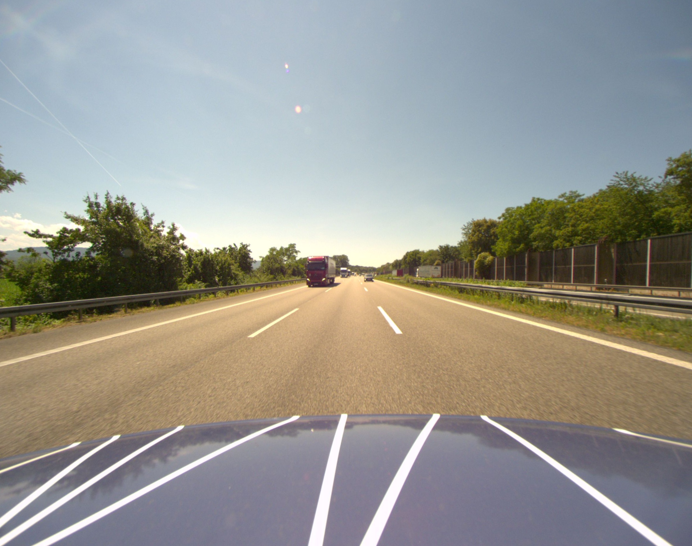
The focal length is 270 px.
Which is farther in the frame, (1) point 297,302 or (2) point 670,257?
(2) point 670,257

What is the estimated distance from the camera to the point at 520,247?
53.1 meters

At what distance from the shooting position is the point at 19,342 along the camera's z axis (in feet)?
24.3

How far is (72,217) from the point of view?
14.5 m

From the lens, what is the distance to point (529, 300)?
12369mm

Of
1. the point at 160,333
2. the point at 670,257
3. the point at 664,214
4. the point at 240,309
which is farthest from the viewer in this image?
the point at 664,214

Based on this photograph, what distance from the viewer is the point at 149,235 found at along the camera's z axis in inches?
641

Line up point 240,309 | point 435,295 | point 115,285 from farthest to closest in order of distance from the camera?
1. point 435,295
2. point 115,285
3. point 240,309

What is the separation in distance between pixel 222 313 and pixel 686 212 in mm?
44398

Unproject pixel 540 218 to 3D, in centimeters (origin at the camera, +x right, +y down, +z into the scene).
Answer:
(3380, -946, 4777)

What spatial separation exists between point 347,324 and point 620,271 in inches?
1430

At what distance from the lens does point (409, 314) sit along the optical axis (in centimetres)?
1092

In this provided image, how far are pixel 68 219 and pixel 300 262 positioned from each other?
206 feet

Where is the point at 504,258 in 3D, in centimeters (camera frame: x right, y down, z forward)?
(2980, -260, 5172)

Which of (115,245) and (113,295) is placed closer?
(113,295)

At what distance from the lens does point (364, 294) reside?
825 inches

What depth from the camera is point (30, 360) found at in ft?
18.5

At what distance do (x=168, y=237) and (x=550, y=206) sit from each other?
4855 cm

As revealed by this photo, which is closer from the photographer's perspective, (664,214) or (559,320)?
(559,320)

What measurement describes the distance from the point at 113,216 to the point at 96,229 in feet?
3.81

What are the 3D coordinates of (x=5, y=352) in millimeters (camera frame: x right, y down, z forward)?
(-7973, 1873, 6280)

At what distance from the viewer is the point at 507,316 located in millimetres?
9798

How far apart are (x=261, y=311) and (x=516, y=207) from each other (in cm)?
5043
